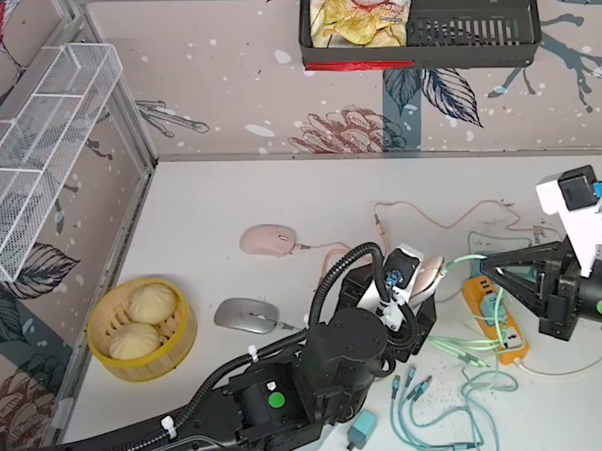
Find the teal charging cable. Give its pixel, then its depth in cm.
(455, 430), 85.1 cm
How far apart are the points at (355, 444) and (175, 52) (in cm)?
80.1
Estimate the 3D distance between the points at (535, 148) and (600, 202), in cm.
82.6
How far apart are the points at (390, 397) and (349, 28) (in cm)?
60.6
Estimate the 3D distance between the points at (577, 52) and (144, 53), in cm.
86.9
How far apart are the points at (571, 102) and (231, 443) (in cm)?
99.9
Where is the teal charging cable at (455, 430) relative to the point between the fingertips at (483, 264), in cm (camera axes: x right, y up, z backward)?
1.3, -29.4, -29.3
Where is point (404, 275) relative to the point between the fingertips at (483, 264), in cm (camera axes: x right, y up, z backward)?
-8.1, -1.1, -0.1
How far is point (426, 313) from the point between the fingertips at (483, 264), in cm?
10.0
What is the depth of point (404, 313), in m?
0.56
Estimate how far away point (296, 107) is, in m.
1.19
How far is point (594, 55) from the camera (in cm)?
109.6
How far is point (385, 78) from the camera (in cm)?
114.1
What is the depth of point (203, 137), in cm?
123.6
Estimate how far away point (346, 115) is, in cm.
121.0
